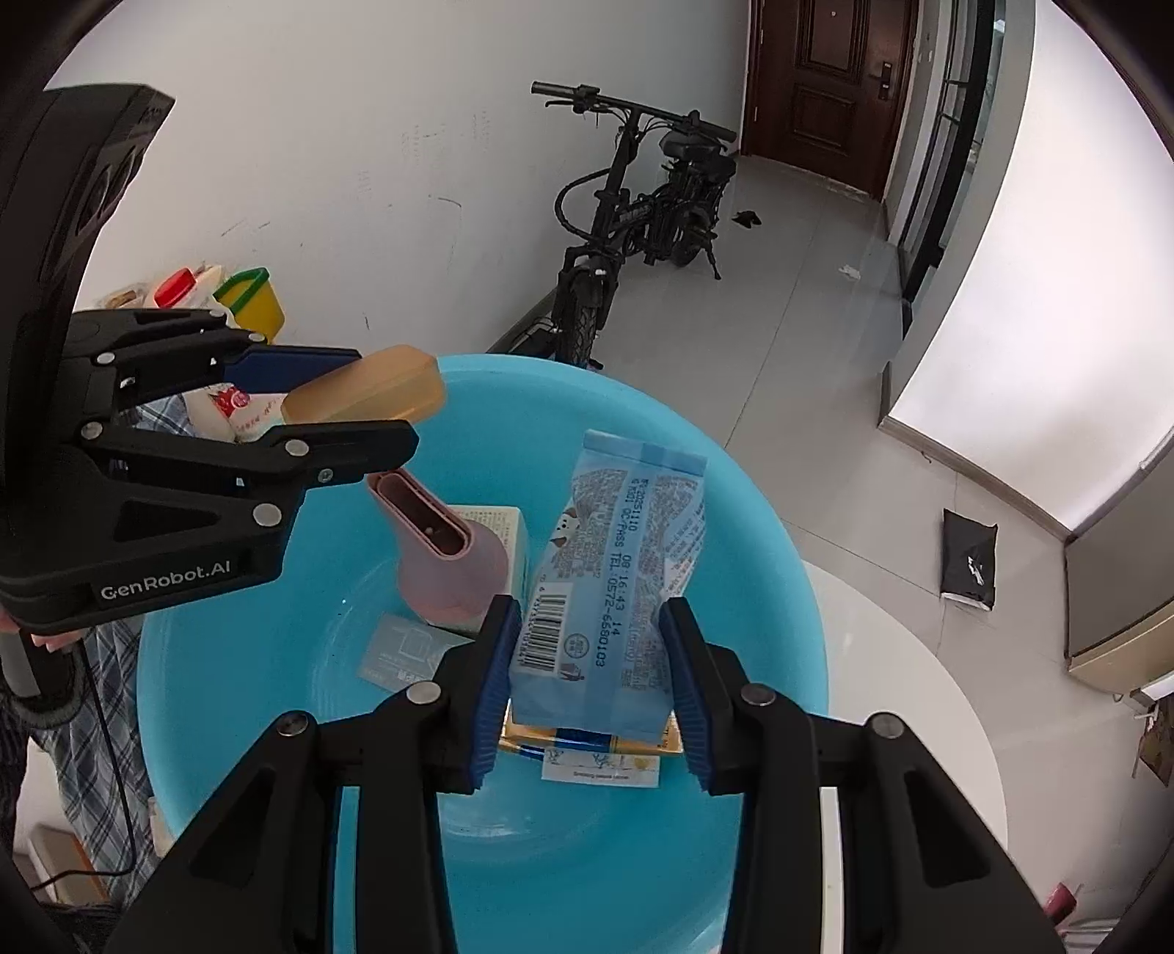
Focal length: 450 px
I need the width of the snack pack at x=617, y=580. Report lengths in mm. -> About 33 mm.
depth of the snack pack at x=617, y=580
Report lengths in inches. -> Somewhere near 4.3 in.
